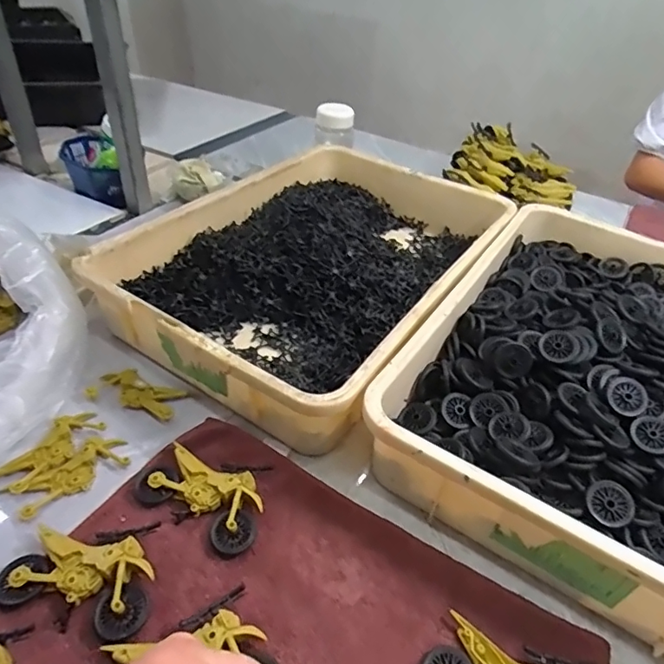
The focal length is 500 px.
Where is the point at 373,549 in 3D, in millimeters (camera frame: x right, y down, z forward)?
(34, 181, 414)

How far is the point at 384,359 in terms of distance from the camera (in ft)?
1.513

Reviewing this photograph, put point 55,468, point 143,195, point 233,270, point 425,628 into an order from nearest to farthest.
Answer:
point 425,628
point 55,468
point 233,270
point 143,195

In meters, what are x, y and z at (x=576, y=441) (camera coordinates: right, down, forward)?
(0.223, 0.100, 0.451)

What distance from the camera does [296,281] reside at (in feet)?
2.046

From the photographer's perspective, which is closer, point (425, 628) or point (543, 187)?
point (425, 628)

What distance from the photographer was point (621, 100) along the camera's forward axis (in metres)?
2.286

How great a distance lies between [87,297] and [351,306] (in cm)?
31.5

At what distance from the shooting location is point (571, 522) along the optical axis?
347 millimetres

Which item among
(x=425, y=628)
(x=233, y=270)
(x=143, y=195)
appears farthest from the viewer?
(x=143, y=195)

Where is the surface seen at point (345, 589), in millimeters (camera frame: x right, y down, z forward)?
(11, 203, 390)

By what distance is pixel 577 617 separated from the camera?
15.29 inches

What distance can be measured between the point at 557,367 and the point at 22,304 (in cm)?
56.1

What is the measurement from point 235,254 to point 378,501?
35.8 cm

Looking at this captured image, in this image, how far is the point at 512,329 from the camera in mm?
539

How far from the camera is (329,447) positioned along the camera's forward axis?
19.34 inches

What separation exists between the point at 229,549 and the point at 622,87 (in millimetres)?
2667

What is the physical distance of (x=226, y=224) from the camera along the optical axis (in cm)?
70.8

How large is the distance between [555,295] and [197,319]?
0.428m

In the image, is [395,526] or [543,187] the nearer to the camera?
[395,526]

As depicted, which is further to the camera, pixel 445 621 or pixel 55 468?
pixel 55 468

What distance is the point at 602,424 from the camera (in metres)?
0.462

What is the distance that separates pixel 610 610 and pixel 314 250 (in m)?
0.480
